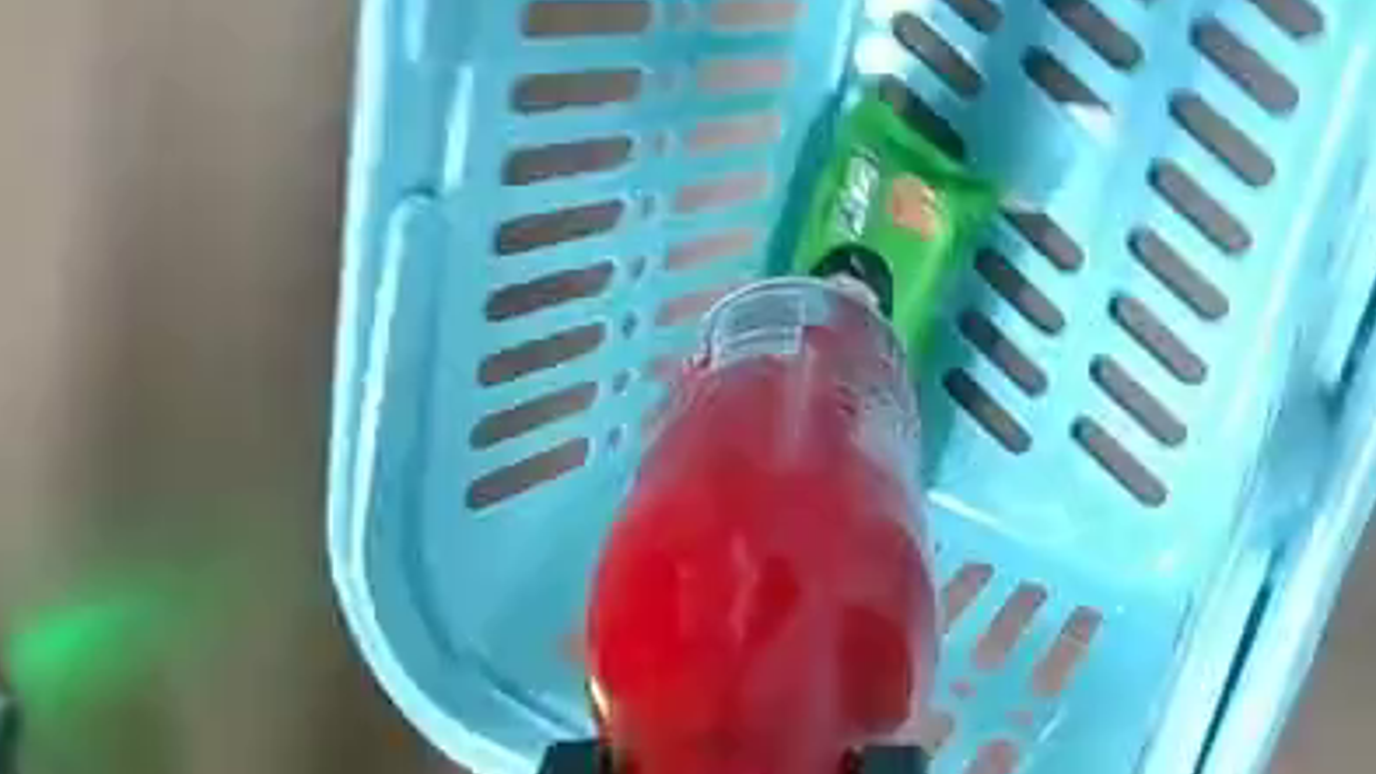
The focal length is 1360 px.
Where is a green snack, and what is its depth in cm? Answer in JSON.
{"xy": [898, 211], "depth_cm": 42.1}
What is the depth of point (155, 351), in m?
0.666
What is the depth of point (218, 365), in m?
0.645
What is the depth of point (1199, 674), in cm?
25.8
